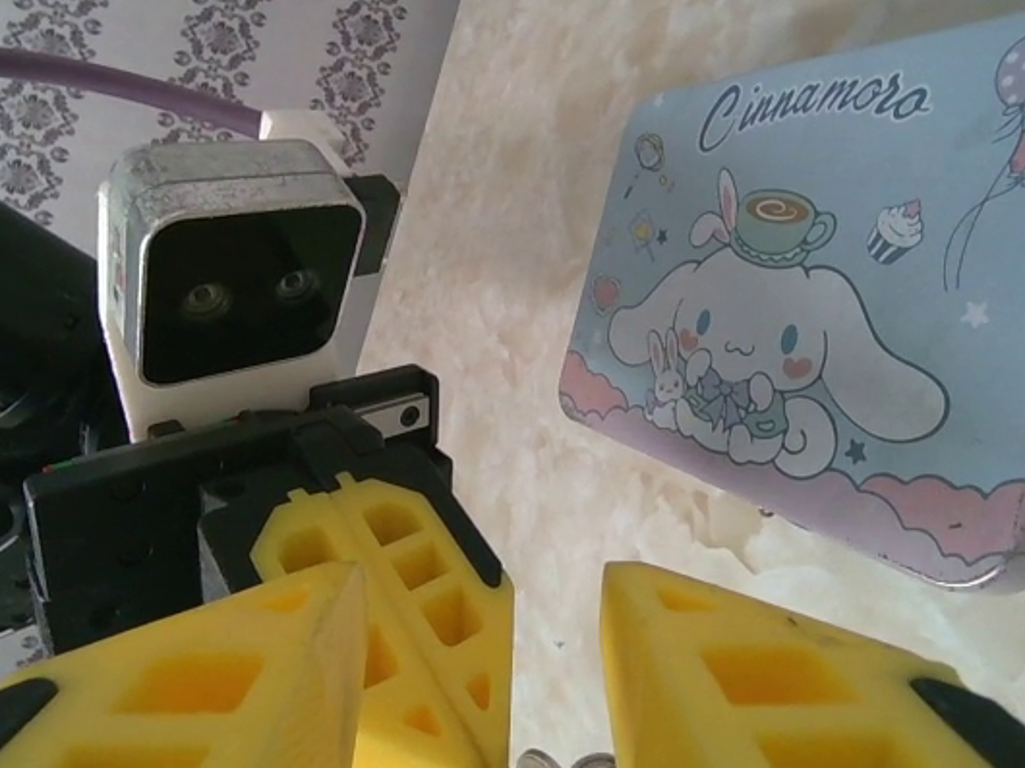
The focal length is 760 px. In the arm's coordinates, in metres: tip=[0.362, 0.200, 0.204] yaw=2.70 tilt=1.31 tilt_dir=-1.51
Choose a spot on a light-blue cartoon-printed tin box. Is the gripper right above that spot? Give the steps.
Light-blue cartoon-printed tin box: pixel (867, 324)
Spot straight below the gripper: right of the picture
Error right in the picture: about -0.008 m
Error up in the picture: about 0.077 m
Picture right, in the arm's axes = (cos(yaw), sin(yaw)) = (cos(2.70), sin(2.70)) = (-0.904, 0.427)
Picture up, in the arm's axes = (-sin(yaw), cos(yaw)) = (-0.427, -0.904)
Move = error right * picture right + error up * picture up = -0.008 * (-0.904, 0.427) + 0.077 * (-0.427, -0.904) = (-0.026, -0.073) m
Target = tip + move = (0.362, 0.200) + (-0.026, -0.073) = (0.336, 0.127) m
Length of the move = sqrt((-0.026)^2 + (-0.073)^2) = 0.077 m
Lined up (within 0.02 m)? 0.077 >= 0.02, so no
